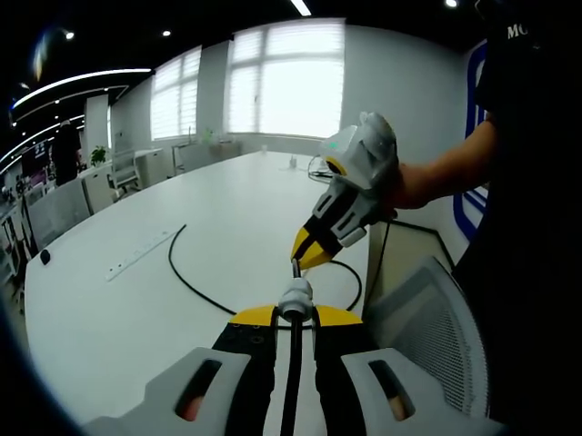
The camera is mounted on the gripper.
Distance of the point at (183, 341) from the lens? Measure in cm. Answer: I'd estimate 24.6 centimetres.
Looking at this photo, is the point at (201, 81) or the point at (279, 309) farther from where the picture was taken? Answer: Probably the point at (201, 81).
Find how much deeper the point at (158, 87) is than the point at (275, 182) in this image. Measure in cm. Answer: Depth difference is 169.9 centimetres.
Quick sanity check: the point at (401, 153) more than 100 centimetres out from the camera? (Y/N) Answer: Y.
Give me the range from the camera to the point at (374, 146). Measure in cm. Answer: The point at (374, 146) sits about 16.0 centimetres away.
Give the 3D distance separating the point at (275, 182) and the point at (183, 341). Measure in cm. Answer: I'd say 91.6 centimetres.
